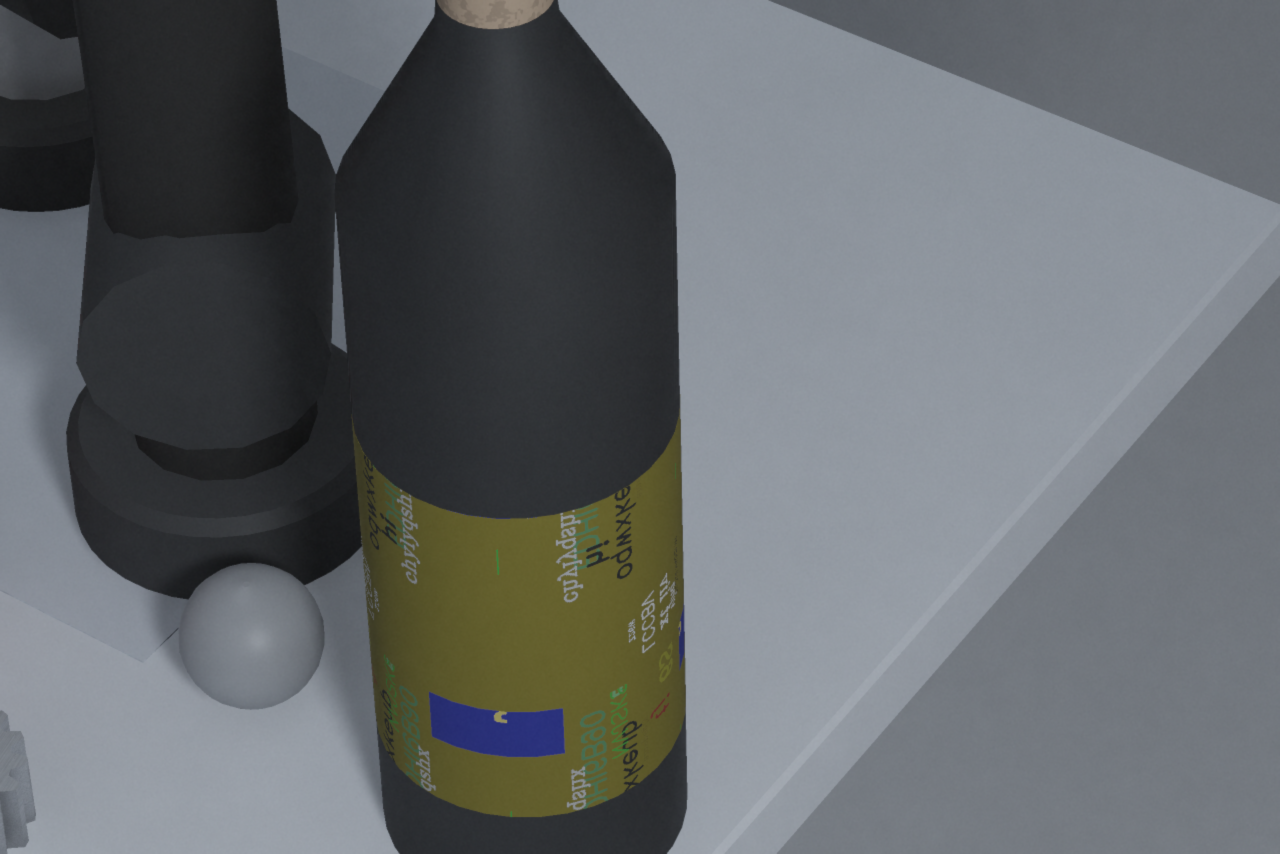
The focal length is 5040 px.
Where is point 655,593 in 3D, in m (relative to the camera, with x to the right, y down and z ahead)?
(0.004, 0.045, 1.364)

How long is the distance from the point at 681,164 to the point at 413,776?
1.066 feet

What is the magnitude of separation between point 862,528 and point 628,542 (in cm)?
20.7

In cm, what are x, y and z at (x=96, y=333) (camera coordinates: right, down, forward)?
(-15.6, -2.7, 144.7)

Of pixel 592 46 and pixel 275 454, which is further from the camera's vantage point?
pixel 592 46

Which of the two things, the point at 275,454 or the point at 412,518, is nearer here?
the point at 412,518

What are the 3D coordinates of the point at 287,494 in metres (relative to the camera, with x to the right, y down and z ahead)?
(-0.105, 0.020, 1.499)

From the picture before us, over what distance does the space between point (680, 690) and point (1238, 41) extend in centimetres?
149.7

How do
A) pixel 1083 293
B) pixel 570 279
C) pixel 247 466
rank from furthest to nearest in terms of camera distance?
pixel 1083 293
pixel 247 466
pixel 570 279

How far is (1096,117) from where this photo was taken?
2794 millimetres

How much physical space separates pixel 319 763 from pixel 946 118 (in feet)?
1.15

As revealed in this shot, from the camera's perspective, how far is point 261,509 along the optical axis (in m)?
1.50

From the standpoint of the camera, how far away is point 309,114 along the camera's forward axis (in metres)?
1.68

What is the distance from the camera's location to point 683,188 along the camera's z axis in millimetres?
1653

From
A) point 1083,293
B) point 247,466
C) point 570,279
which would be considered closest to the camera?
point 570,279

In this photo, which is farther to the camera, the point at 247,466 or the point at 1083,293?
the point at 1083,293

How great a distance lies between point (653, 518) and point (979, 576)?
21.1 centimetres

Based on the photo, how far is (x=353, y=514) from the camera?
1515mm

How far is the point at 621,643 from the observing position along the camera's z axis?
1363mm

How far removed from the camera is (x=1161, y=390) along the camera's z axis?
1.60 meters

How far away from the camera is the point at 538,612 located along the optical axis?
1.34m

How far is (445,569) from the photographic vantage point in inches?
52.62

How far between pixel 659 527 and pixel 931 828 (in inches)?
42.49
